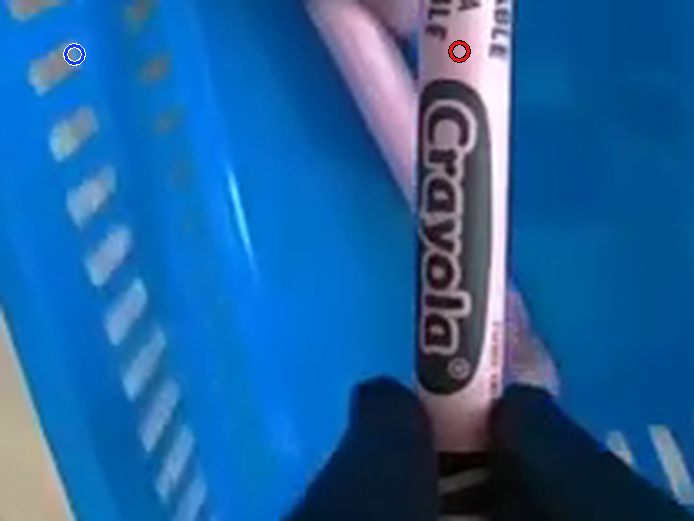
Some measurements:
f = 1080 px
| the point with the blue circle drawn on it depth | 11.7 cm |
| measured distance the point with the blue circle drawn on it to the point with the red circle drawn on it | 4.6 cm |
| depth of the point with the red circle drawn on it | 9.2 cm |
